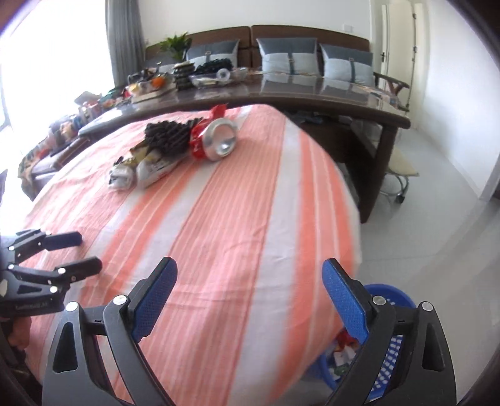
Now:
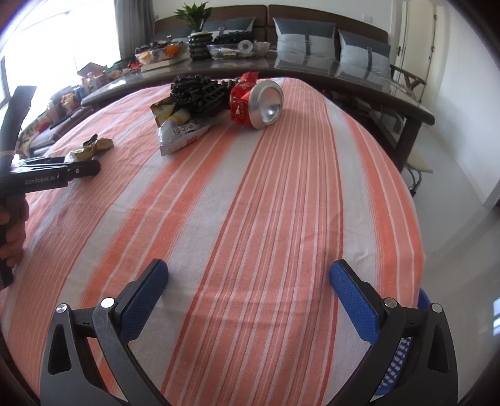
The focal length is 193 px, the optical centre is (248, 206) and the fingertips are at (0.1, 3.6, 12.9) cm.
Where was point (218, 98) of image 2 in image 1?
[182, 138]
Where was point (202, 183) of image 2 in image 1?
[166, 210]
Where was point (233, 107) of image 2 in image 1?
[192, 146]
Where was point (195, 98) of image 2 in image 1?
[162, 141]
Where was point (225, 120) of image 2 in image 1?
[193, 153]
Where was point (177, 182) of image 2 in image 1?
[149, 210]
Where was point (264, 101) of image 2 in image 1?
[218, 137]
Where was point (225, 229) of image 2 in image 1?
[176, 242]
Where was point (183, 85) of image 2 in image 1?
[152, 131]
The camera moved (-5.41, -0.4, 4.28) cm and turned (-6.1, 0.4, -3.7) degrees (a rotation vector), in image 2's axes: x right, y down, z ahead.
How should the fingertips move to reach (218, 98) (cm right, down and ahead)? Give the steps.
In image 1: (182, 138)
Lens distortion: too large to triangulate
Depth by eye ~ 18.9 cm
Right of the camera ~ -3.3 cm
Down from the camera ~ -12.0 cm
From the fingertips = (right, down, depth) - fingertips = (-3.3, -12.0, 18.9) - (0.1, 3.6, 12.9) = (-3.4, -15.6, 6.0) cm
Between the fingers? no
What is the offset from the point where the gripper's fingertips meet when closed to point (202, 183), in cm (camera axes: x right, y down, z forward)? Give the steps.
In image 1: (166, 210)
Lens distortion: too large to triangulate
Depth by eye ~ 15.8 cm
Right of the camera = (x - centre x) * depth / focal length = (202 - 248) * 15.8 / 193 = -3.8 cm
Down from the camera = (y - centre y) * depth / focal length = (183 - 206) * 15.8 / 193 = -1.9 cm
From the fingertips = (right, down, depth) - fingertips = (-3.8, -1.9, 15.8) - (0.1, 3.6, 12.9) = (-3.9, -5.5, 2.9) cm
Between the fingers? no
